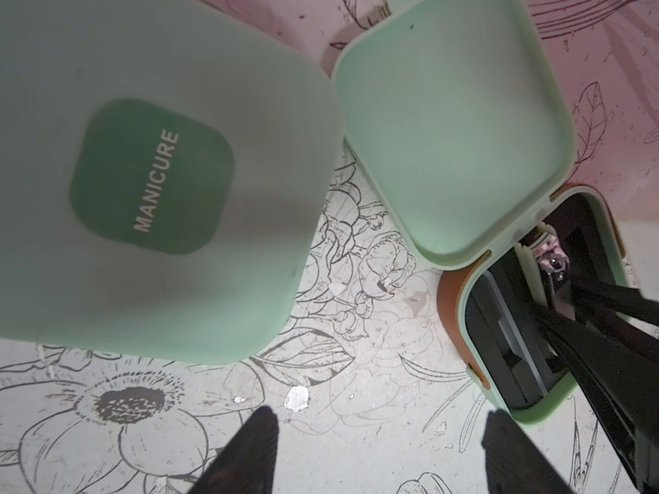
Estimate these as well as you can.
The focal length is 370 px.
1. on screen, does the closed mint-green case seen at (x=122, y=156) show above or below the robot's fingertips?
Above.
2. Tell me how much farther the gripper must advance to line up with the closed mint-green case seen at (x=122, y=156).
About 44 millimeters.
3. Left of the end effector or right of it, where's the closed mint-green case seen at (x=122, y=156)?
Left.
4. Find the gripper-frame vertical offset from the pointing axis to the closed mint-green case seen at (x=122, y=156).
Up by 55 millimeters.
